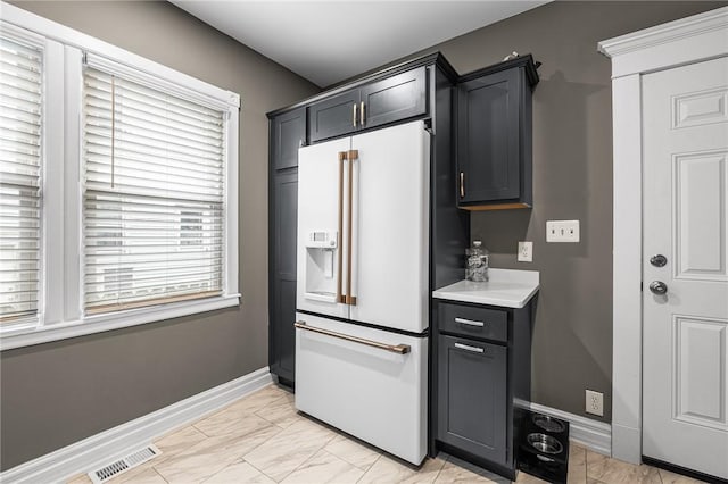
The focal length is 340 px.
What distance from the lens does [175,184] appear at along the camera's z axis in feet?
7.47

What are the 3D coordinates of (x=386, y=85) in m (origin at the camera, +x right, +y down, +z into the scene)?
(0.14, -0.98, 2.10)

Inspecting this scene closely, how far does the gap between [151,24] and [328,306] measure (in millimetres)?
2107

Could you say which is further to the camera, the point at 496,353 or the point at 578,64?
the point at 578,64

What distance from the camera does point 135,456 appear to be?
194cm

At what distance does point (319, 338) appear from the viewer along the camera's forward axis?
7.32 feet

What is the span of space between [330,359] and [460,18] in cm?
250

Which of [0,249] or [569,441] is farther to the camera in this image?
[569,441]

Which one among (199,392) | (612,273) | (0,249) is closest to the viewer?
(0,249)

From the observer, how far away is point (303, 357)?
7.69 ft

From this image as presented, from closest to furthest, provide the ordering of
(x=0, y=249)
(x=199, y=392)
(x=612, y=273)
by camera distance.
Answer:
1. (x=0, y=249)
2. (x=612, y=273)
3. (x=199, y=392)

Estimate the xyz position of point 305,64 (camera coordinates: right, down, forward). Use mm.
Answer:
(-517, -1571, 2967)

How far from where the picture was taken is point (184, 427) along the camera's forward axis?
223cm

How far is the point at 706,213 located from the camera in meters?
1.70

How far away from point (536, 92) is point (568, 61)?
23 cm

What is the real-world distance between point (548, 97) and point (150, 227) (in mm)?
2674

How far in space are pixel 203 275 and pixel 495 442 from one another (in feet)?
6.99

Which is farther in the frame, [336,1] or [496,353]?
[336,1]

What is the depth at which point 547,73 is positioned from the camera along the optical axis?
7.07 feet

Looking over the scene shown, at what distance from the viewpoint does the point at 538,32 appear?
2.20 m

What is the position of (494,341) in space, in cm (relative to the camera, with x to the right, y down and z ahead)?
(65, 50, 169)

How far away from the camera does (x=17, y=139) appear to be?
64.9 inches

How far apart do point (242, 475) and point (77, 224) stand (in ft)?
5.28
